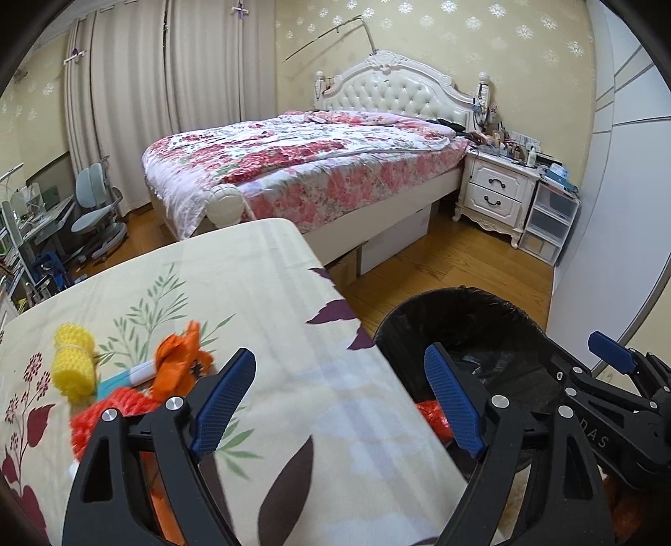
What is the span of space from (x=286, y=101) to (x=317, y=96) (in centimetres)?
55.8

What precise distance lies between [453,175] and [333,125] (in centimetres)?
83.0

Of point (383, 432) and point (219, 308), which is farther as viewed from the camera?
point (219, 308)

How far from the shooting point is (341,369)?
0.624 ft

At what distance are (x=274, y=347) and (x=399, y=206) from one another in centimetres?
105.0

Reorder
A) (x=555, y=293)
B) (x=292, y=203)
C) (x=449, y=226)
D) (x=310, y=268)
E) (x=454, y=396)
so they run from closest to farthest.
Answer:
(x=454, y=396)
(x=310, y=268)
(x=292, y=203)
(x=555, y=293)
(x=449, y=226)

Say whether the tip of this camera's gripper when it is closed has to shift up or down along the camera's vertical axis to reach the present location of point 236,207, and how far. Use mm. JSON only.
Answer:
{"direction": "up", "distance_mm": 198}

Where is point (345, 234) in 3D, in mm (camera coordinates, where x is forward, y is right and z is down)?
(925, 30, -174)

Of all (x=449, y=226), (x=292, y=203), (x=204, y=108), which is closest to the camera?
(x=292, y=203)

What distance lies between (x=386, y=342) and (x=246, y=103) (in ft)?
10.330

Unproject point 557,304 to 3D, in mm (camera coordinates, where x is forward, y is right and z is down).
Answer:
(919, 1088, 109)

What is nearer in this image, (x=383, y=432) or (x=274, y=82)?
(x=383, y=432)

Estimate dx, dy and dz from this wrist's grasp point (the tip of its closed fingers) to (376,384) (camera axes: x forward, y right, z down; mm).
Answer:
(52, 30, 43)

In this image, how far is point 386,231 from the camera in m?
1.202

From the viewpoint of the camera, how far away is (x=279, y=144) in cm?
81.5

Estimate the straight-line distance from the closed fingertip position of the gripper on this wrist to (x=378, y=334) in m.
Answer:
0.172

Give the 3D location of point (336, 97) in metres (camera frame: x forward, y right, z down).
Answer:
(2.225, -0.010, -1.955)

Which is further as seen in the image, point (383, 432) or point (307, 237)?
point (307, 237)

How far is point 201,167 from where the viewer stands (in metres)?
0.652

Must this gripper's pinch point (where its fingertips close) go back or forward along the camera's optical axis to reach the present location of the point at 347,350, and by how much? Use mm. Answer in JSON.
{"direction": "forward", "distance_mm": 74}

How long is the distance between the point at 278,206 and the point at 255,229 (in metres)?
0.321

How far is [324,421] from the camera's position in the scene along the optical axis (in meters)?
0.158

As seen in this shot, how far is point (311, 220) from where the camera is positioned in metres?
0.768

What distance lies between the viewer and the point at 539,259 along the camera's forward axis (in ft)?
4.529

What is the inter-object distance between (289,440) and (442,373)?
0.370 feet

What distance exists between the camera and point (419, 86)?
1.624m

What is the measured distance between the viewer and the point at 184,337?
16.1 centimetres
